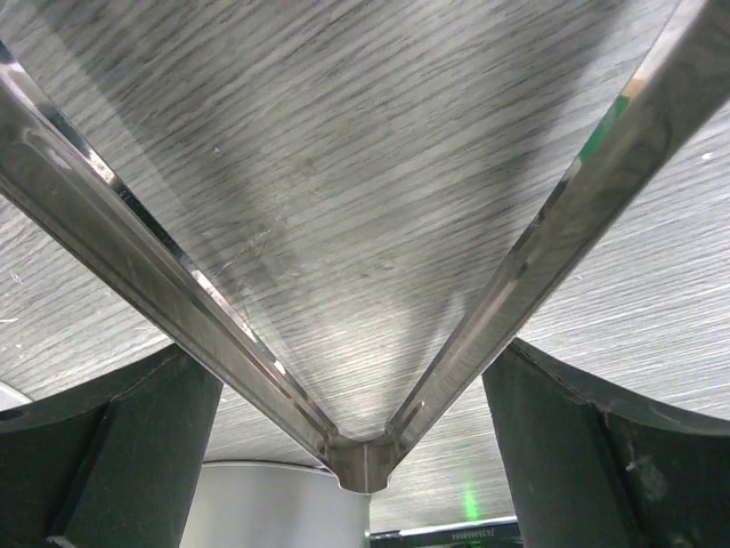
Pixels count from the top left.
For this image, determine the depth of pixel (331, 513).
Options: 14cm | 24cm
24cm
What's the camera's distance to pixel (79, 62)?
Options: 8cm | 17cm | 4cm
8cm
Where along the depth axis is pixel (151, 130), counting from the camera?
Options: 5cm | 9cm | 2cm | 3cm
9cm
please estimate depth for pixel (545, 345)
Options: 8cm | 55cm | 15cm | 29cm
15cm
Depth of pixel (601, 202) from the viewer?
Options: 8cm | 5cm
8cm
Tell me the distance from the viewpoint to pixel (430, 34).
Options: 17cm | 38cm | 4cm | 8cm
8cm
Say the depth of pixel (640, 525).
Options: 5cm | 14cm | 10cm | 7cm
7cm
